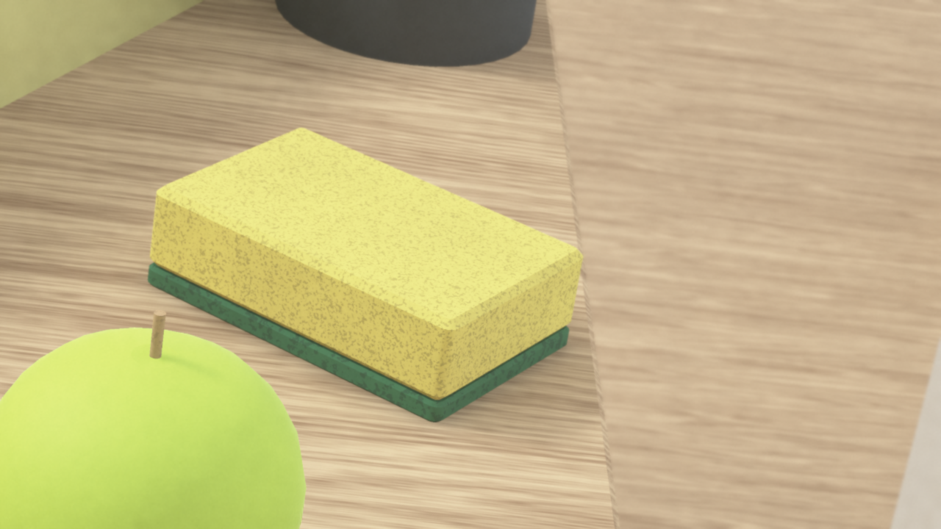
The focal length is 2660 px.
the sponge at <365, 271> further than 30 centimetres from cam
True or false? Answer: true
the depth at pixel <881, 212>, in centimeters? Answer in a sentence. Answer: Along the camera's viewing axis, pixel <881, 212> is 260.0 centimetres out.
Measure the straight-line distance from pixel <895, 292> to the sponge at <365, 271>. Measure in centimeters. Answer in a sentence. Answer: A string stretched from pixel <895, 292> to the sponge at <365, 271> would measure 182.6 centimetres.
